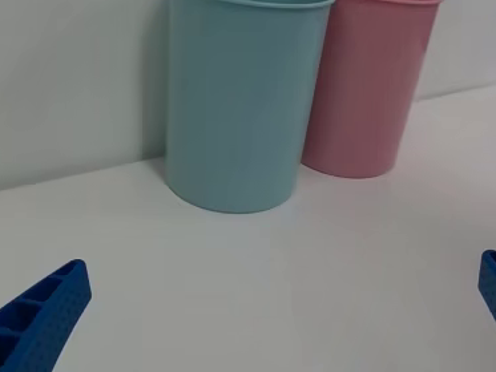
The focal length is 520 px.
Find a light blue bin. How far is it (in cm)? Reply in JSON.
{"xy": [244, 69], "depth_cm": 47.6}
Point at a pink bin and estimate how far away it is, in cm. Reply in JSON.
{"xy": [376, 43], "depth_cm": 56.8}
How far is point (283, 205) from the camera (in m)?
0.575
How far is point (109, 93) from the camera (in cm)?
56.1
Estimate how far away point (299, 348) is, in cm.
40.2
